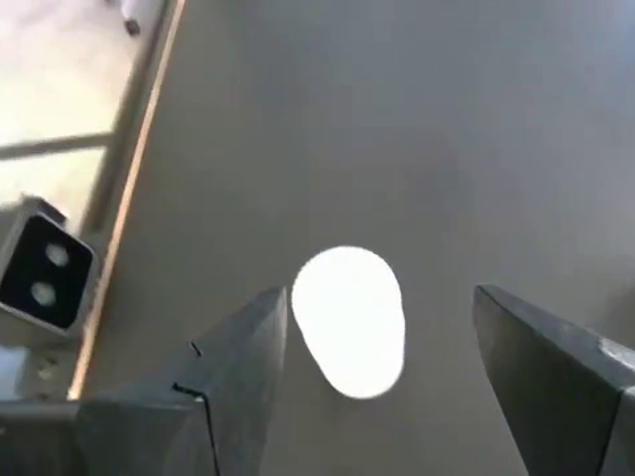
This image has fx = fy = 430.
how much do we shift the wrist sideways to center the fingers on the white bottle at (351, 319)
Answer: Left by 1.0cm
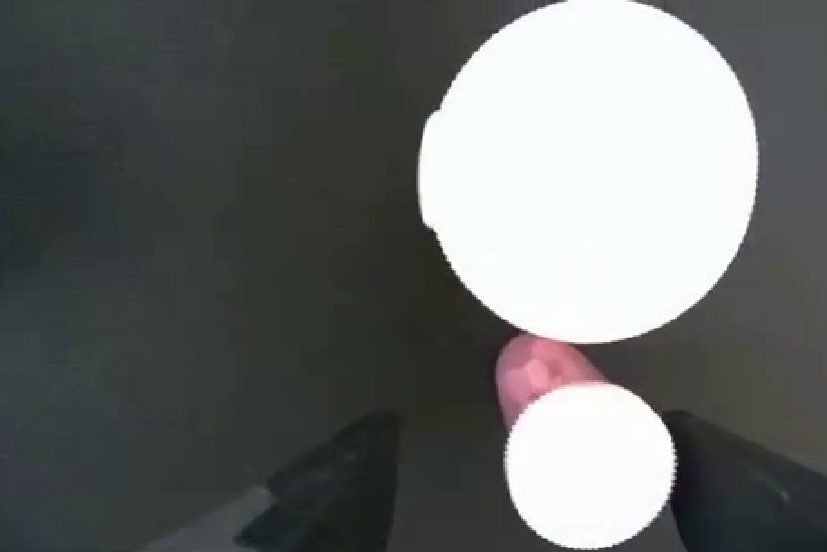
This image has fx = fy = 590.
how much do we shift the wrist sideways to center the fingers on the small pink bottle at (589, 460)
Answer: Right by 0.6cm
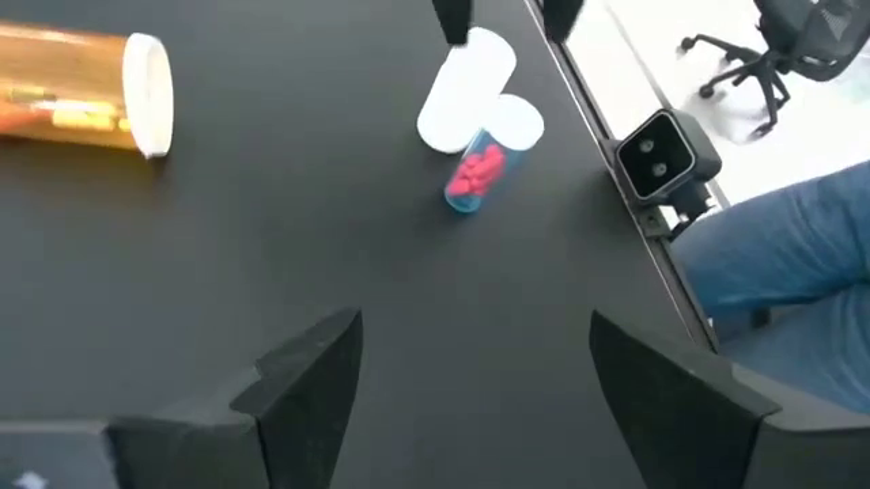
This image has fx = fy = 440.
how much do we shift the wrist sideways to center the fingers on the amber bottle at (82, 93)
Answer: Left by 14.9cm
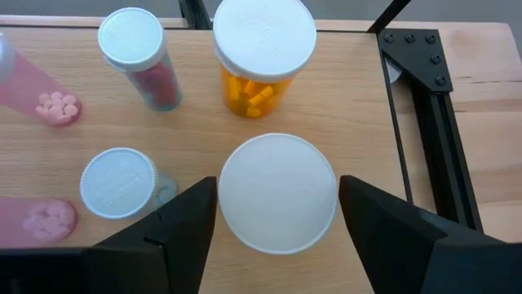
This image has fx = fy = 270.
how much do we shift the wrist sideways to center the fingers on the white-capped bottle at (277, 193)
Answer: Left by 0.4cm
